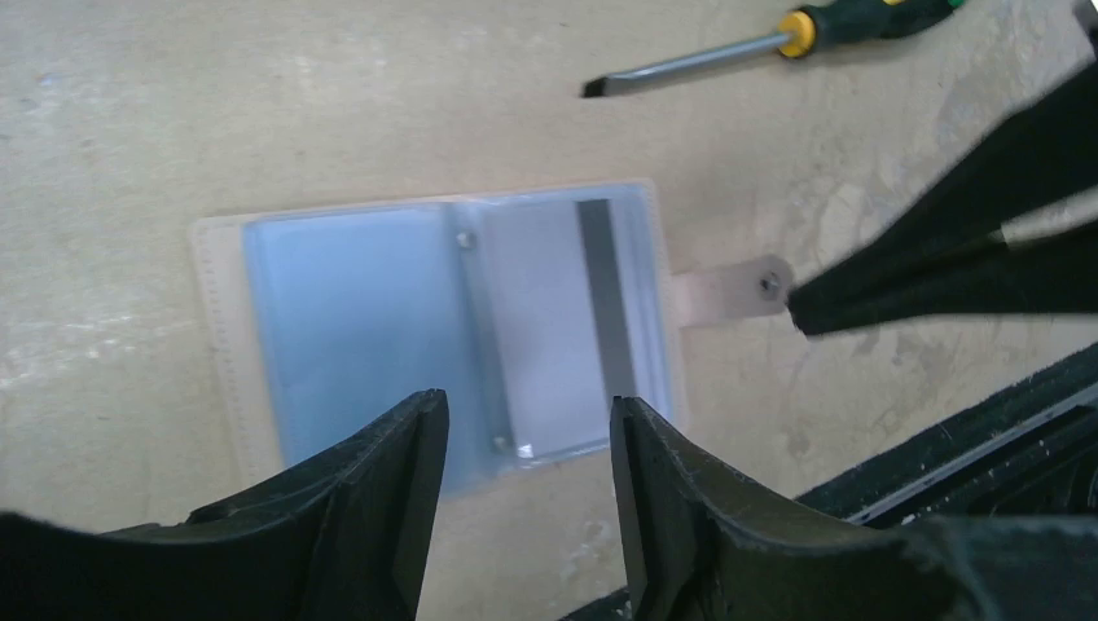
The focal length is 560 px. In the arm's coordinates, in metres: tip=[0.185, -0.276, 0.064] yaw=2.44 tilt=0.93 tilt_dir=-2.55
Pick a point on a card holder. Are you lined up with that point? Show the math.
Card holder: pixel (390, 325)
Where the gripper would land if lowered vertically: (488, 390)
Error right in the picture ≈ -0.032 m
Error up in the picture ≈ 0.021 m
Picture right, in the arm's axes = (cos(yaw), sin(yaw)) = (cos(2.44), sin(2.44)) = (-0.764, 0.645)
Picture up, in the arm's axes = (-sin(yaw), cos(yaw)) = (-0.645, -0.764)
Move = error right * picture right + error up * picture up = -0.032 * (-0.764, 0.645) + 0.021 * (-0.645, -0.764) = (0.011, -0.037) m
Target = tip + move = (0.185, -0.276) + (0.011, -0.037) = (0.196, -0.313) m
Distance to move = sqrt(0.011^2 + (-0.037)^2) = 0.039 m
Lined up (within 0.02 m)? 0.039 >= 0.02, so no
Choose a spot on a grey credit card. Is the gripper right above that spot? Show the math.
Grey credit card: pixel (549, 325)
Where the gripper would land if lowered vertically: (488, 390)
Error right in the picture ≈ 0.021 m
Error up in the picture ≈ 0.022 m
Picture right, in the arm's axes = (cos(yaw), sin(yaw)) = (cos(2.44), sin(2.44)) = (-0.764, 0.645)
Picture up, in the arm's axes = (-sin(yaw), cos(yaw)) = (-0.645, -0.764)
Move = error right * picture right + error up * picture up = 0.021 * (-0.764, 0.645) + 0.022 * (-0.645, -0.764) = (-0.030, -0.003) m
Target = tip + move = (0.185, -0.276) + (-0.030, -0.003) = (0.155, -0.279) m
Distance to move = sqrt((-0.030)^2 + (-0.003)^2) = 0.030 m
Lined up (within 0.02 m)? 0.030 >= 0.02, so no
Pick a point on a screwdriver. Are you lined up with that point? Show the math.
Screwdriver: pixel (725, 53)
Where the gripper would land if lowered vertically: (488, 390)
Error right in the picture ≈ 0.096 m
Error up in the picture ≈ 0.133 m
Picture right, in the arm's axes = (cos(yaw), sin(yaw)) = (cos(2.44), sin(2.44)) = (-0.764, 0.645)
Picture up, in the arm's axes = (-sin(yaw), cos(yaw)) = (-0.645, -0.764)
Move = error right * picture right + error up * picture up = 0.096 * (-0.764, 0.645) + 0.133 * (-0.645, -0.764) = (-0.159, -0.040) m
Target = tip + move = (0.185, -0.276) + (-0.159, -0.040) = (0.026, -0.316) m
Distance to move = sqrt((-0.159)^2 + (-0.040)^2) = 0.164 m
Lined up (within 0.02 m)? 0.164 >= 0.02, so no
